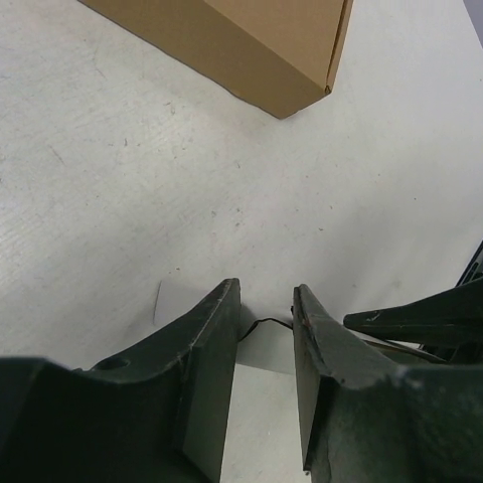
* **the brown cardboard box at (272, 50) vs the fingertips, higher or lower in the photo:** higher
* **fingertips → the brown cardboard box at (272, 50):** 5.7 in
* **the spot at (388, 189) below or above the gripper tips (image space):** above
